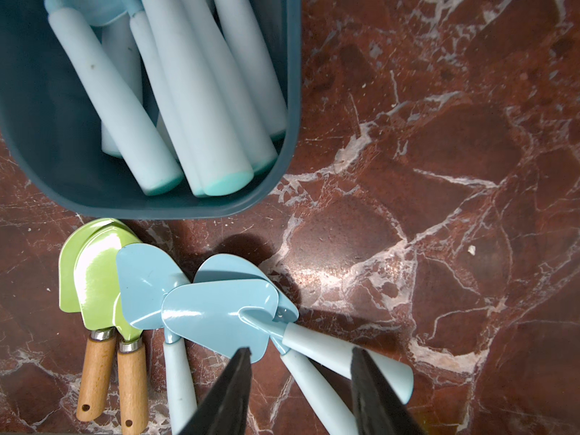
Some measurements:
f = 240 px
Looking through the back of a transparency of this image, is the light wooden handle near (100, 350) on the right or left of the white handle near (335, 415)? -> Right
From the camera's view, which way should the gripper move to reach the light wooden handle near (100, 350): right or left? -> Left
